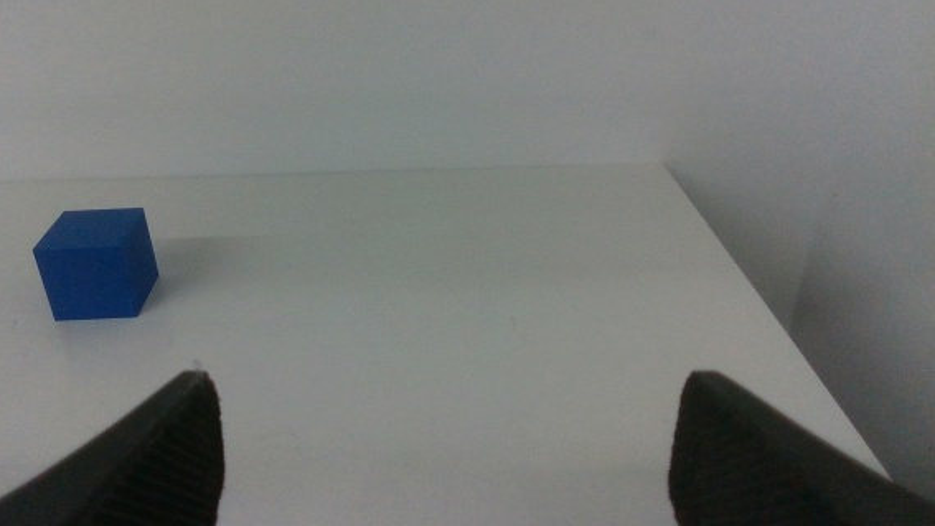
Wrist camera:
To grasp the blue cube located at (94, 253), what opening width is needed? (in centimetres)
7.0 centimetres
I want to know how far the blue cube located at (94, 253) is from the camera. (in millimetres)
433 millimetres
